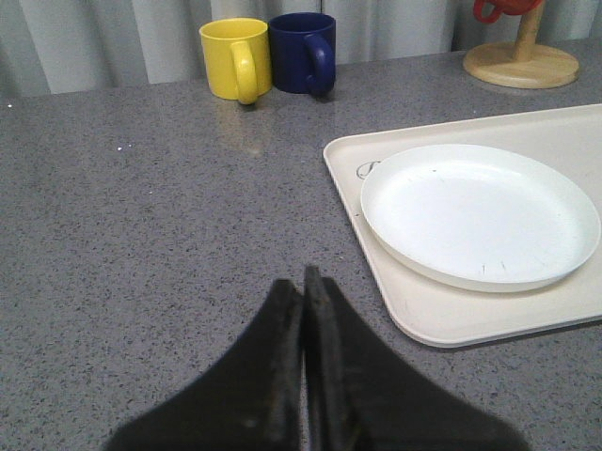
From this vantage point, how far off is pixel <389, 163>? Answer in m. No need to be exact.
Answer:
Close to 0.45 metres.
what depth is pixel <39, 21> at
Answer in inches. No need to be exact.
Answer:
About 24 inches from the camera.
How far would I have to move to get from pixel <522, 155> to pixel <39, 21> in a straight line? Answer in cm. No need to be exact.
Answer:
Best guess: 61 centimetres.
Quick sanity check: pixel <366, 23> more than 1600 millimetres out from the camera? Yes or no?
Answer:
no
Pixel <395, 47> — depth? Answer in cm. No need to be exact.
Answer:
Roughly 72 centimetres.
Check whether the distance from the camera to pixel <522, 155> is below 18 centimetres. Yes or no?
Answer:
no
